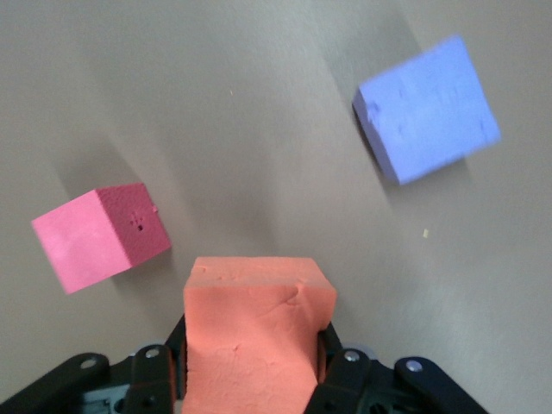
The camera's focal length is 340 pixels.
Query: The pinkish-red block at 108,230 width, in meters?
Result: 0.059
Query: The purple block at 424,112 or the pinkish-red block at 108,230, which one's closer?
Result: purple block
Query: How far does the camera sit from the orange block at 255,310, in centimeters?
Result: 13.4
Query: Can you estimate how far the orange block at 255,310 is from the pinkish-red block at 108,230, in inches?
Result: 5.8
